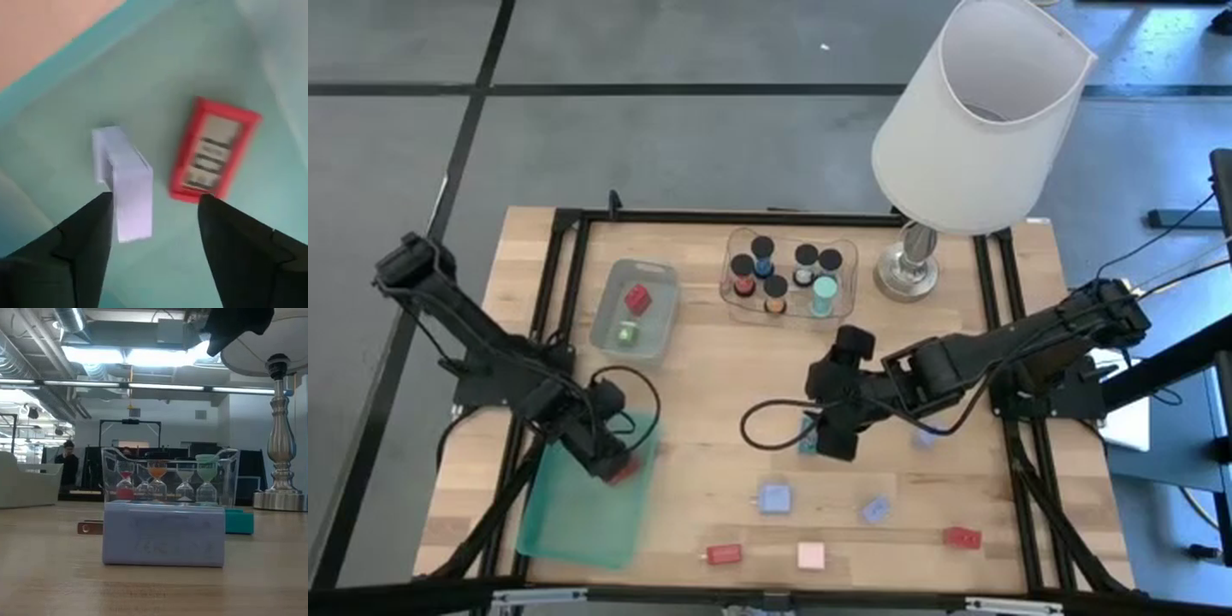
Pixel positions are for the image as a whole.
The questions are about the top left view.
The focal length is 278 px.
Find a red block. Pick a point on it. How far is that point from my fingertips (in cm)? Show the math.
Where the fingertips would meet: pixel (154, 205), depth ≈ 11.0 cm
Red block: pixel (212, 160), depth ≈ 16.6 cm
Forward = object depth − fingertip depth = 16.6 − 11.0 = 5.6 cm
Right of the fingertips ≈ 4.0 cm
Down from the fingertips ≈ -1.7 cm
Straight-line distance = √(forward² + right² + down²) = √(5.6² + 4.0² + (-1.7)²) = 7.1 cm
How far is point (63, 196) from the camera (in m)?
0.183
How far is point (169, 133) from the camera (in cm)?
17.2
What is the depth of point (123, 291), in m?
0.220
